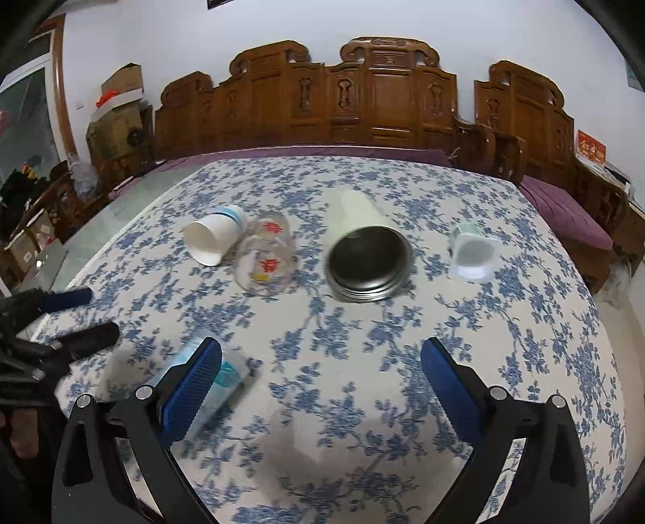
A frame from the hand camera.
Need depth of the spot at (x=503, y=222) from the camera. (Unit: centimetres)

37.4 centimeters.

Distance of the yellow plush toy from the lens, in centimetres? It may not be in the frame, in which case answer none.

none

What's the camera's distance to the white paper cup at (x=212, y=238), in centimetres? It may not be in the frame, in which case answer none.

30.6 centimeters.

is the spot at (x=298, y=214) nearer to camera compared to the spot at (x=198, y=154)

Yes.

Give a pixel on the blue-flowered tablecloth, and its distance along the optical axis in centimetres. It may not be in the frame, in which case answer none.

(x=343, y=403), 18.5 centimeters

